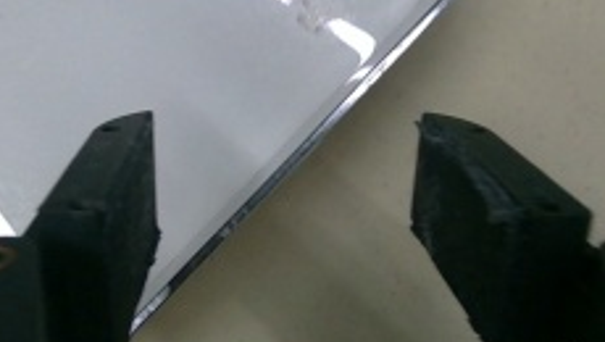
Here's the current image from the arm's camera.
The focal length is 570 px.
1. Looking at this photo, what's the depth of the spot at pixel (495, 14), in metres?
About 0.136 m.
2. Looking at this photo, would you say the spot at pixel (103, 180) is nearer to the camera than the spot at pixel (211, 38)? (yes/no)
yes
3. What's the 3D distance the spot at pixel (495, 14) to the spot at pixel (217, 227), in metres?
roughly 0.081 m
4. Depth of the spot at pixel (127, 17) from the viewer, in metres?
0.141 m.
